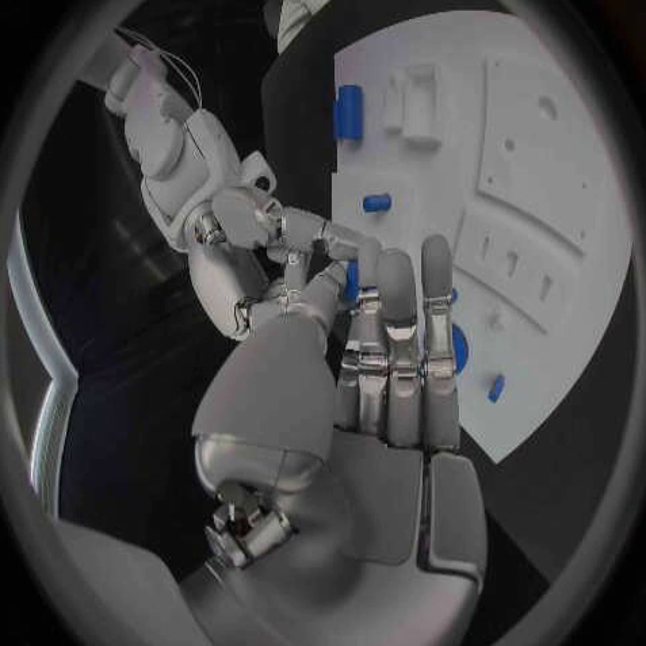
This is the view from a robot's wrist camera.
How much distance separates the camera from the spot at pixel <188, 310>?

Close to 113.0 cm.

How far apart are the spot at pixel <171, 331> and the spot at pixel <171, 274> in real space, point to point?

Straight line: 34.0 cm.

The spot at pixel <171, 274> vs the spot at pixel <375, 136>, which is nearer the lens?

The spot at pixel <375, 136>, it seems.

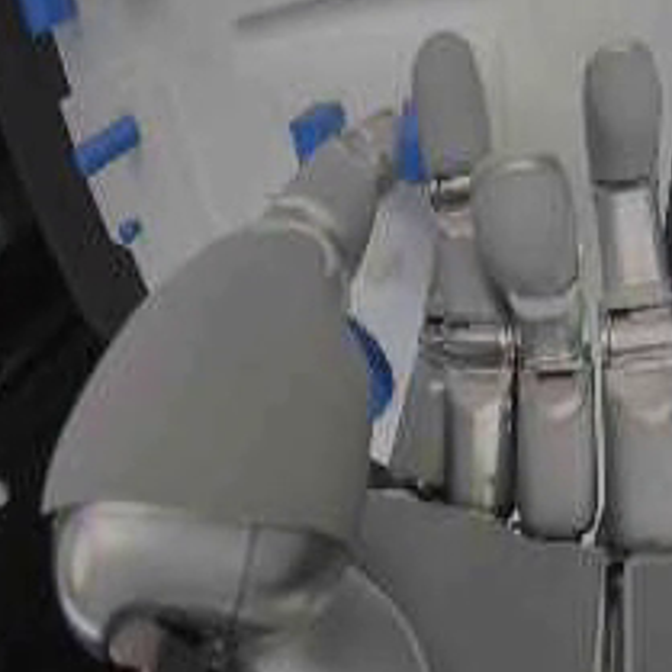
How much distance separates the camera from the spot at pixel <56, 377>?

Close to 122.4 cm.

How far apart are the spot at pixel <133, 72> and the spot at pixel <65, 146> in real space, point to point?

Straight line: 20.4 cm.

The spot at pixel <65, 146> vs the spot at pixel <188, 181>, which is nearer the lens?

The spot at pixel <188, 181>, it seems.

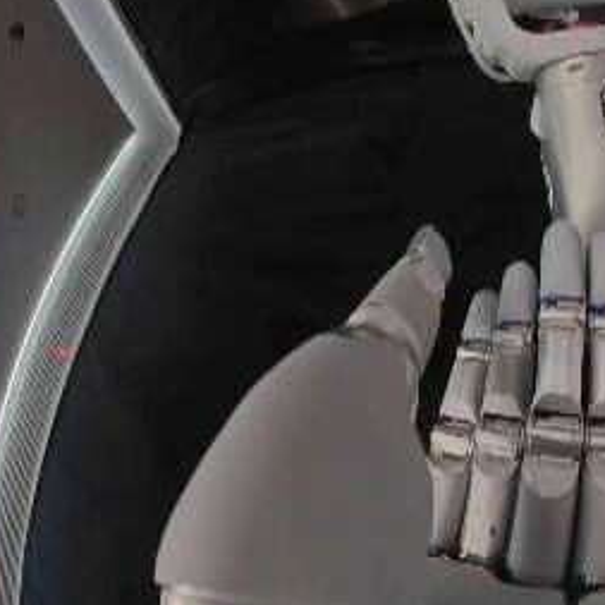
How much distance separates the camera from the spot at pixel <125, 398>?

Close to 91.8 cm.

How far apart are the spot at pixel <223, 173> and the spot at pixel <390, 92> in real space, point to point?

Straight line: 71.0 cm.

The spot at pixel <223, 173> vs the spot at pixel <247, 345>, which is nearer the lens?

The spot at pixel <247, 345>, it seems.

